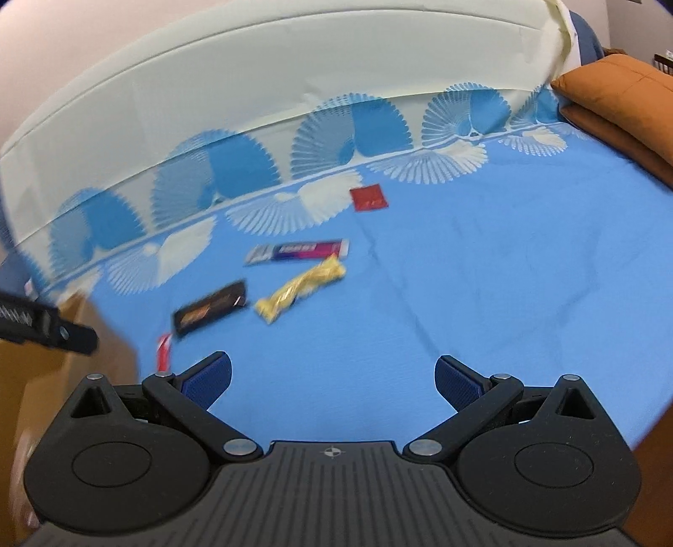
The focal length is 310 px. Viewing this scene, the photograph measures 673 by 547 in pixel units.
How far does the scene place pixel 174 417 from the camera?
0.07 meters

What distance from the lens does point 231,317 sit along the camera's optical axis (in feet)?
1.32

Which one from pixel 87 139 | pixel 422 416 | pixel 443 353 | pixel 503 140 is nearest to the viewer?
pixel 422 416

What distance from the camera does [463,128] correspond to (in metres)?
0.63

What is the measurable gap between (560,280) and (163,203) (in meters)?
0.69

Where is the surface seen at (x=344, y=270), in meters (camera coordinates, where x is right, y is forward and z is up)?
(0.012, 0.410, 0.015)

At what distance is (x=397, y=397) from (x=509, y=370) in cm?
11.7

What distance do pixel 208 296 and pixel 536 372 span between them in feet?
1.38

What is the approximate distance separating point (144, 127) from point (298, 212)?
1.164 ft

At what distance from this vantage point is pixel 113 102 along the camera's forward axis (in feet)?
1.37

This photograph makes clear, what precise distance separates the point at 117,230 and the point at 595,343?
814 millimetres

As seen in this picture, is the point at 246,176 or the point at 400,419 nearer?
the point at 400,419

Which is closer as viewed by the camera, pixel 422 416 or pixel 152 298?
pixel 422 416

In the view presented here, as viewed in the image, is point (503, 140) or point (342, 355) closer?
point (342, 355)

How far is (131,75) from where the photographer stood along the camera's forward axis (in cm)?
40.8

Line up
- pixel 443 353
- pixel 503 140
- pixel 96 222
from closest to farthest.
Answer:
pixel 443 353 → pixel 96 222 → pixel 503 140

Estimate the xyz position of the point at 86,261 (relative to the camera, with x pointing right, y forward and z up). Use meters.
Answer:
(-0.549, 0.538, 0.044)

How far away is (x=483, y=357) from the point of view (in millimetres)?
289

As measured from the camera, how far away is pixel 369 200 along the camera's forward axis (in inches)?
20.89

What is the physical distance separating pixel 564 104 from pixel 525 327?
86.1cm

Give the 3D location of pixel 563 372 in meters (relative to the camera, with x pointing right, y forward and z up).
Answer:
(0.233, 0.249, -0.092)

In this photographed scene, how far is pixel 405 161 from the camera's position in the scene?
605 millimetres

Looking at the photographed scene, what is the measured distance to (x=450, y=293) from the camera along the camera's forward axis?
14.03 inches
